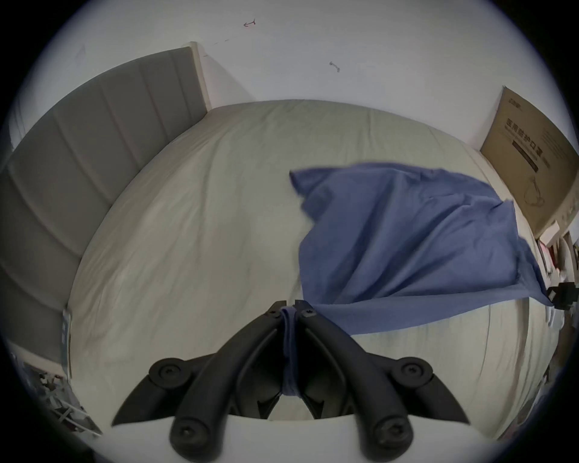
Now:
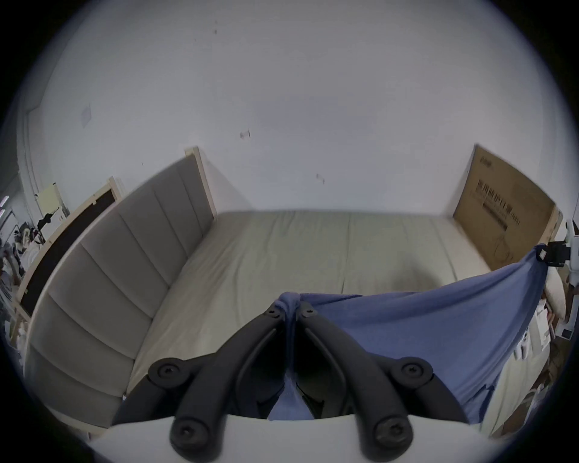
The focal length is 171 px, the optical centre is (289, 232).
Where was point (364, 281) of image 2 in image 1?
[395, 153]
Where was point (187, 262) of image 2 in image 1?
[167, 147]
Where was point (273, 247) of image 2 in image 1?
[274, 119]
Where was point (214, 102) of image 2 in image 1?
out of view
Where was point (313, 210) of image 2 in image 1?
[325, 101]
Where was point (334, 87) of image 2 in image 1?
out of view
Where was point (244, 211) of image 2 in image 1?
[243, 104]
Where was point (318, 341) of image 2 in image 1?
on the gripper
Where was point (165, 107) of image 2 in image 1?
out of view
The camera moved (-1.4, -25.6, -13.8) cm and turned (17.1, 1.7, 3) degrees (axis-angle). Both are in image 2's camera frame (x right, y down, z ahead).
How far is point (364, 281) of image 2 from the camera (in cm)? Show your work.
In image 1: (395, 153)
Lens distortion: too large to triangulate
Estimated depth ≈ 51.7 cm
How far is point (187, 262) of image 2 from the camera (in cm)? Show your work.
In image 1: (167, 147)
Lens distortion: too large to triangulate
Estimated depth ≈ 63.0 cm
